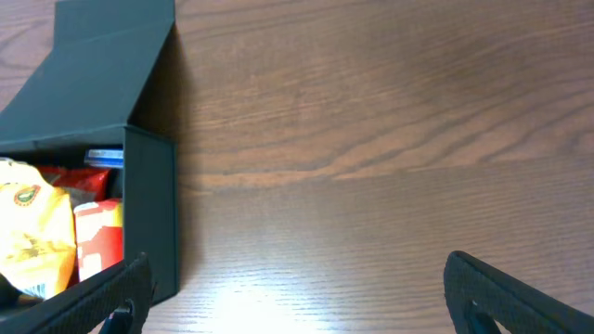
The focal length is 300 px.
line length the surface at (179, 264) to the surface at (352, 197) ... 0.212 m.
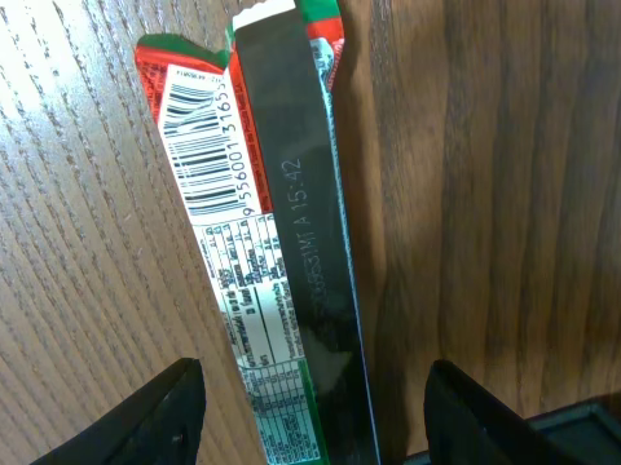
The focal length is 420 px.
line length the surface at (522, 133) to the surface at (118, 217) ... 0.096 m.
